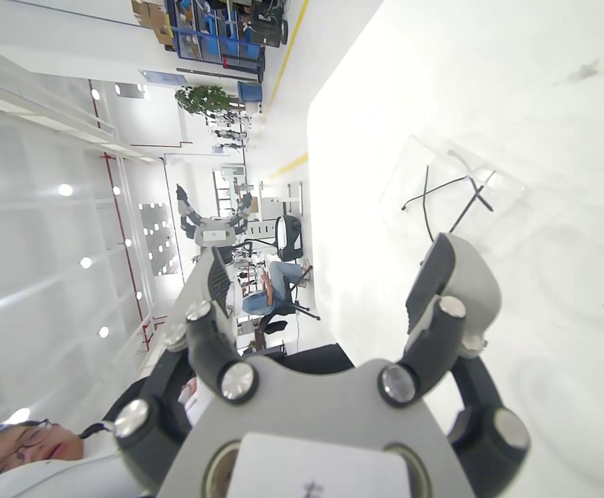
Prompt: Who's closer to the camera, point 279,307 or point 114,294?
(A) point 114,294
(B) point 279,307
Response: (B) point 279,307

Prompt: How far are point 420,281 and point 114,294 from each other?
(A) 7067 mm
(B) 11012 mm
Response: (A) 7067 mm

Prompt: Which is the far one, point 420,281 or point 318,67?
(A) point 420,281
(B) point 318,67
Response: (B) point 318,67

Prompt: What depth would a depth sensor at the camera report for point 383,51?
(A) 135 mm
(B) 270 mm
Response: (B) 270 mm

